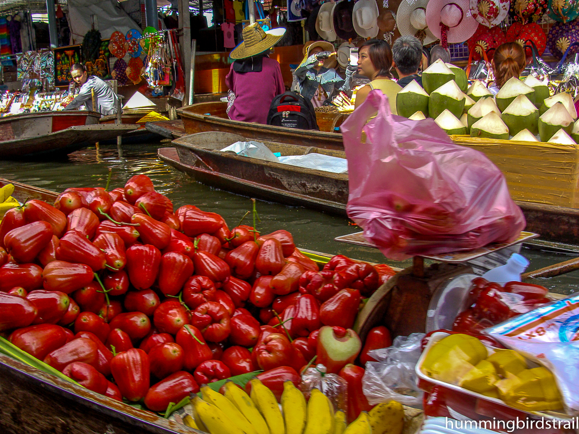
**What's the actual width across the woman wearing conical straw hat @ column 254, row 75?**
37cm

